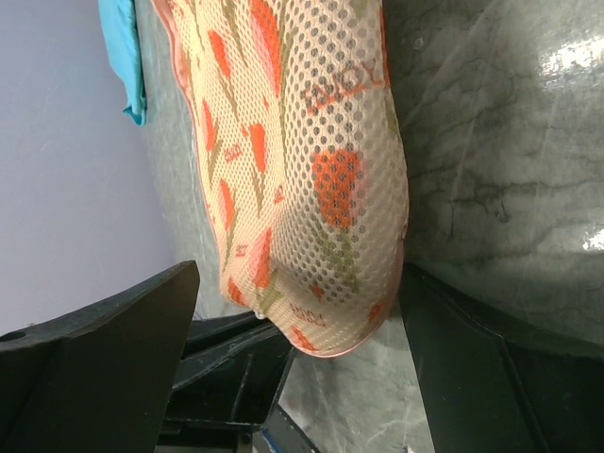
Estimate the distance between the camera and the point at (166, 217).
699 millimetres from the camera.
Estimate how far the point at (226, 288) lies from the point at (228, 395) in the physical scene.
Roughly 68 millimetres in a straight line.
what depth is the point at (466, 162) at
The depth is 114 millimetres.
How much greater is the camera distance to the point at (228, 395) than to the point at (218, 118)?
by 36 millimetres
